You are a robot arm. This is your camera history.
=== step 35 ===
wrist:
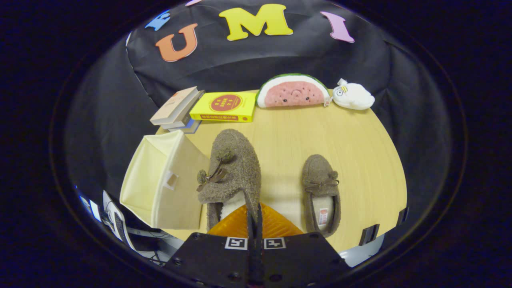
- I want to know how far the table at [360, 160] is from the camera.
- Estimated at 309 mm.
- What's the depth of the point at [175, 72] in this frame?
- 579 mm or so.
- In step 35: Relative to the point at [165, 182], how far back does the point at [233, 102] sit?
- 328 mm, approximately.
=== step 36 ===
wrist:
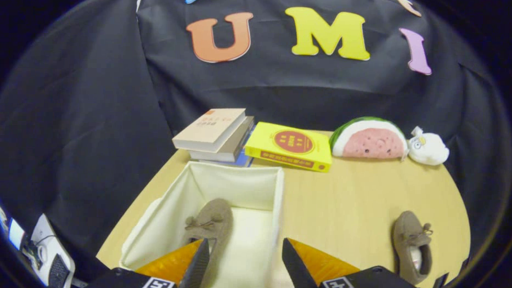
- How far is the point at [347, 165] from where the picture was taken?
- The point at [347, 165] sits about 525 mm away.
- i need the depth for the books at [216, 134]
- Its depth is about 533 mm.
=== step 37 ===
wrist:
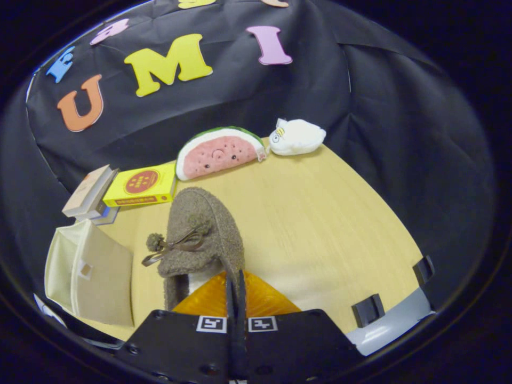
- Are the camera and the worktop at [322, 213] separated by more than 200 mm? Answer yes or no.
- yes
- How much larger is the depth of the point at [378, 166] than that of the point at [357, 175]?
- Just about 214 mm.
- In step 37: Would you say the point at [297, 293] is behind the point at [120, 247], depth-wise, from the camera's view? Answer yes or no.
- no
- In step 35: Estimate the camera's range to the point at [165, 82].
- Looks like 626 mm.
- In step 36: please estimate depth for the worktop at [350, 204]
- 375 mm, roughly.
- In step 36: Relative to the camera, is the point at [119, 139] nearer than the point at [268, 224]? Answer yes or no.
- no
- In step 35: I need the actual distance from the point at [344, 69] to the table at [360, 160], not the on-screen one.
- Somewhere around 674 mm.
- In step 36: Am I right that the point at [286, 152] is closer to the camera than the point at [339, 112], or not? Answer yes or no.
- yes
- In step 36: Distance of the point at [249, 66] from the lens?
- Approximately 754 mm.
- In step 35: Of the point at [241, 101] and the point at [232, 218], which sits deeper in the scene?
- The point at [241, 101] is more distant.
